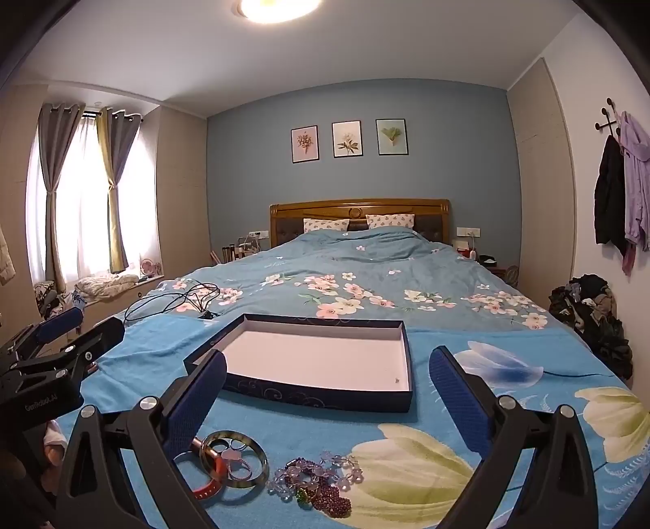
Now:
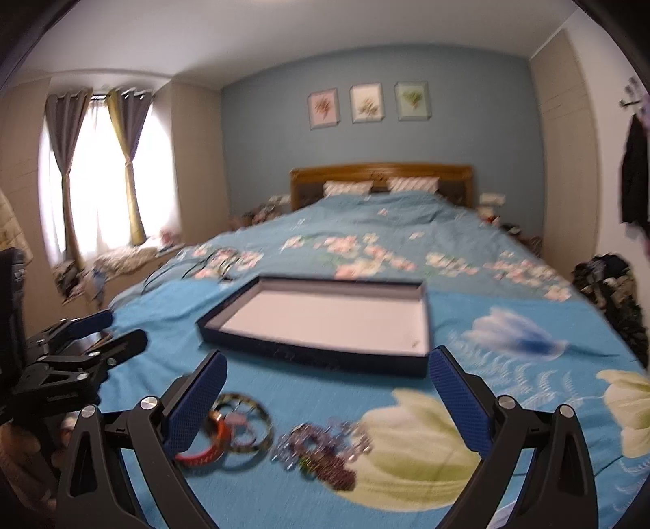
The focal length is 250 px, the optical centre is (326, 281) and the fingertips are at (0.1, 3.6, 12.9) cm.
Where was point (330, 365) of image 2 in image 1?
[318, 403]
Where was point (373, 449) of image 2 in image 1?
[365, 478]
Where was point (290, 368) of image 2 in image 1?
[280, 406]
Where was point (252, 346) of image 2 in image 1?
[241, 385]
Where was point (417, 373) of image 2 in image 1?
[402, 408]
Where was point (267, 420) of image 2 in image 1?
[261, 456]
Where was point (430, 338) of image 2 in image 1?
[411, 374]
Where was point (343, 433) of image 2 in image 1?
[335, 466]
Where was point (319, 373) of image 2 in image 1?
[308, 411]
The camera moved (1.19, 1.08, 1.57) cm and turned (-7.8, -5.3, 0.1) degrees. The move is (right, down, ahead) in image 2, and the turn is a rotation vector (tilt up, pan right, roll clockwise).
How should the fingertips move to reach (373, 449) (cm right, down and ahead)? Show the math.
In image 1: (365, 478)
Lens distortion: too large to triangulate
Depth by eye: about 16.6 cm
Right of the camera: about 3.8 cm
Down from the camera: about 13.4 cm
From the fingertips = (right, down, depth) - fingertips = (3.8, 13.4, 16.6) - (0.1, 3.6, 12.9) = (3.7, 9.8, 3.7) cm
If I closed now, would that point be between the fingertips? no
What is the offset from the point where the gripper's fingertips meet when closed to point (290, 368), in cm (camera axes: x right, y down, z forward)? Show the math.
In image 1: (280, 406)
Lens distortion: too large to triangulate
Depth by eye: about 27.1 cm
Right of the camera: about -4.1 cm
Down from the camera: about 9.8 cm
From the fingertips = (right, down, depth) - fingertips = (-4.1, 9.8, 27.1) - (0.1, 3.6, 12.9) = (-4.2, 6.2, 14.2) cm
If I closed now, would that point be between the fingertips? no
